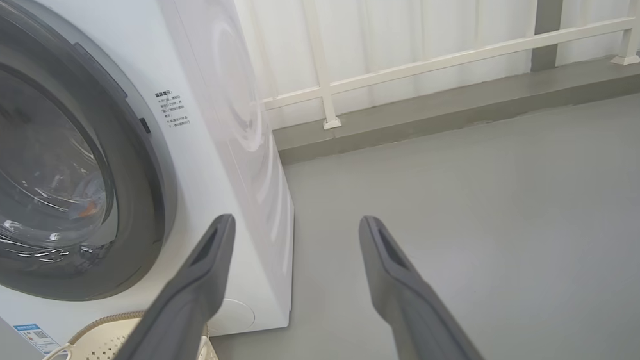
how far pixel (617, 72) from the small dark notch at pixel (143, 125)
[A] 1.66 metres
[B] 2.63 metres
[C] 4.17 metres
Answer:
A
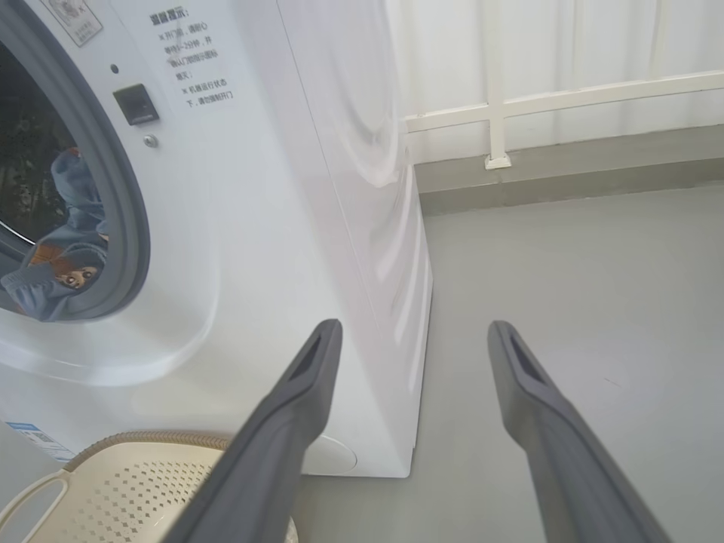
how far the white washing machine at pixel (262, 226) from pixel (510, 308)
[A] 1.11 metres
[B] 0.56 metres
[C] 2.19 metres
[D] 4.33 metres
Answer:
B
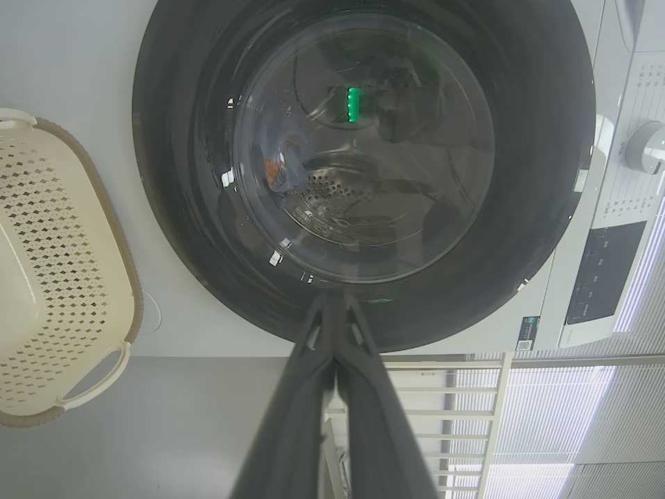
how far the door at pixel (192, 173) from pixel (401, 92)
[A] 0.25 metres
[B] 0.42 metres
Answer:
A
